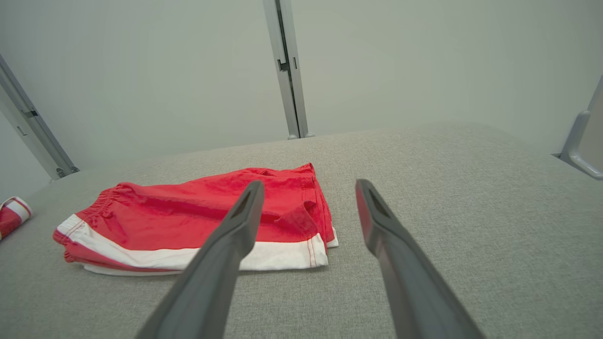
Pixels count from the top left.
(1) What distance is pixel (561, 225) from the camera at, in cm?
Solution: 22.6 centimetres, roughly.
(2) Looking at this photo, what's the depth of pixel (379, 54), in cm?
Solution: Approximately 72.0 centimetres.
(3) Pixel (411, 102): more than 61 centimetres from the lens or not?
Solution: Yes.
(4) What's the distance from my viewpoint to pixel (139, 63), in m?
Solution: Estimated at 0.765 metres.
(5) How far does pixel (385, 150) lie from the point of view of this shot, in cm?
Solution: I'd estimate 40.0 centimetres.
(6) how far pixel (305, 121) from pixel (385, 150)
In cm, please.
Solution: It comes to 48.4 centimetres.
